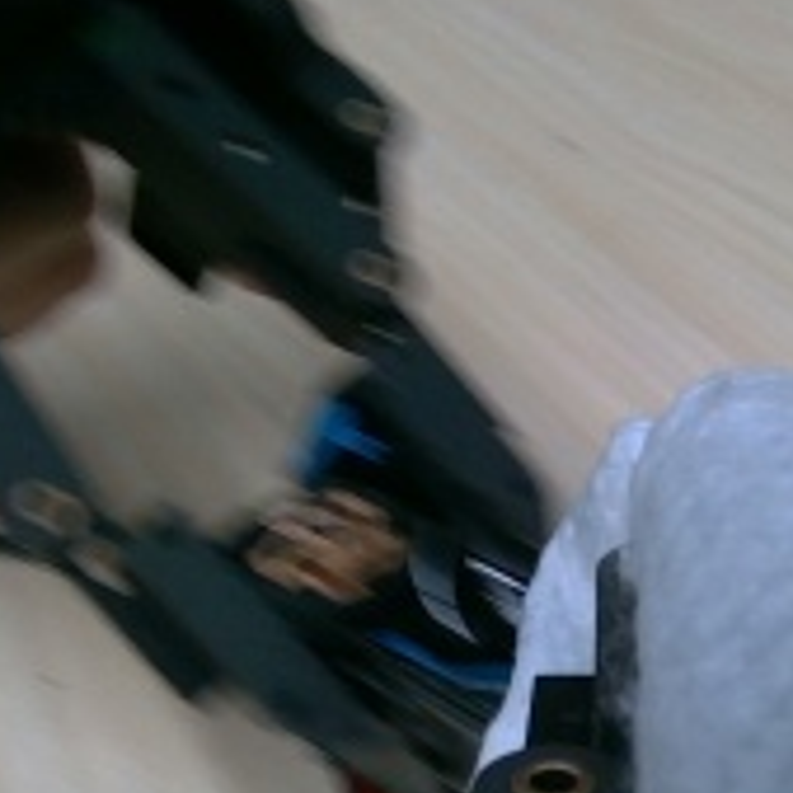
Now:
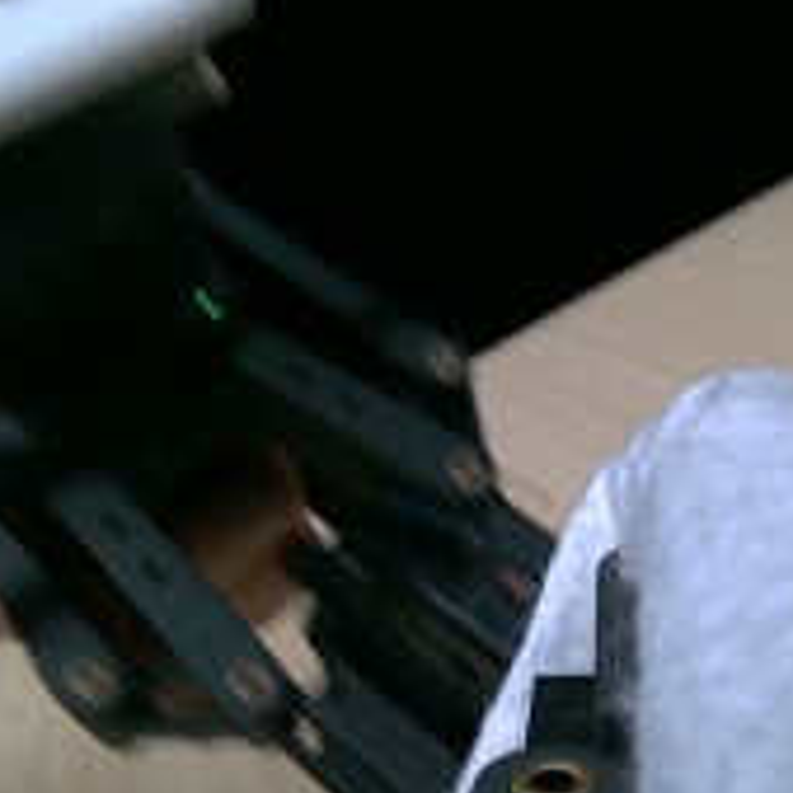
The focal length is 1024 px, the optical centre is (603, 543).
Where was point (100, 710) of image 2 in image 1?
moved
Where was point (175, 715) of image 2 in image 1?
moved
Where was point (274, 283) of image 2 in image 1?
moved
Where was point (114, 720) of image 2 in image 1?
moved
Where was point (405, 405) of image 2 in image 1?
moved
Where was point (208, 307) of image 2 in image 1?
moved
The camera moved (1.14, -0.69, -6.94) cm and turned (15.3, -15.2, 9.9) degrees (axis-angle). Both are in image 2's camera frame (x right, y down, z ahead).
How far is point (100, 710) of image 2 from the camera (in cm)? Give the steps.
Same point in image 1: it moved, so can't triangulate
Depth: about 14.5 cm
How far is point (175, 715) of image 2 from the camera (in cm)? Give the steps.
Same point in image 1: it moved, so can't triangulate
Depth: about 15.2 cm
